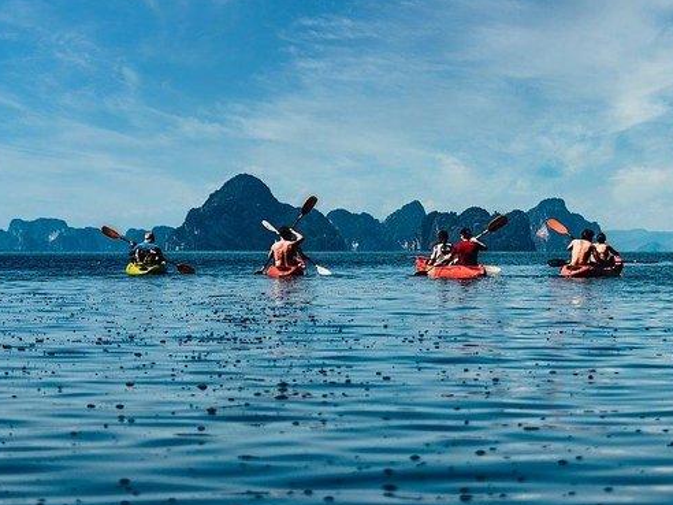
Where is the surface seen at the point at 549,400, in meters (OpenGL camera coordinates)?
(3.89, -2.70, -17.74)

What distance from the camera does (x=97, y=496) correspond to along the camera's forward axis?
10947 millimetres

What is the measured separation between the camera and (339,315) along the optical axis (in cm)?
3884

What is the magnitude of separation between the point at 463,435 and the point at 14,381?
10.6m

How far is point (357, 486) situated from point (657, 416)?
692cm

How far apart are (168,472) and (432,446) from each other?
3.74 meters

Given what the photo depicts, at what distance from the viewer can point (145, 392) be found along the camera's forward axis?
62.0 ft

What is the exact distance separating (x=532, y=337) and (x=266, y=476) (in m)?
19.3

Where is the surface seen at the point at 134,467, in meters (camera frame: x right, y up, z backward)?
(-2.55, -2.71, -12.41)

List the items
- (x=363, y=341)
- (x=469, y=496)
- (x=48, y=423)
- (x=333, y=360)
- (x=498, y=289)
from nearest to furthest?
1. (x=469, y=496)
2. (x=48, y=423)
3. (x=333, y=360)
4. (x=363, y=341)
5. (x=498, y=289)

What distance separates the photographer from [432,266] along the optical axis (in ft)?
237

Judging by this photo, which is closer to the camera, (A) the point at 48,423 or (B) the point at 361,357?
(A) the point at 48,423

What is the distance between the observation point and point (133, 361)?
23.6m

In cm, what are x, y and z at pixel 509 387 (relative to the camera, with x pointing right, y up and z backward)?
(345, -270, -1934)

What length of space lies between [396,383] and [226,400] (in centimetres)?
386

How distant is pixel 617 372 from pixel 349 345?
27.2 ft

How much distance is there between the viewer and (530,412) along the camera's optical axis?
16403 mm

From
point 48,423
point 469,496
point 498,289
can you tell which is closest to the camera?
point 469,496

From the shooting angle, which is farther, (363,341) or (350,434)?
(363,341)

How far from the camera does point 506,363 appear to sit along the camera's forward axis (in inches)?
919

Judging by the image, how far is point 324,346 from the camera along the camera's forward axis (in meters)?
27.0

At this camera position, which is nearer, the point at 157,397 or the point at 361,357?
the point at 157,397

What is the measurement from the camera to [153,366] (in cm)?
2289
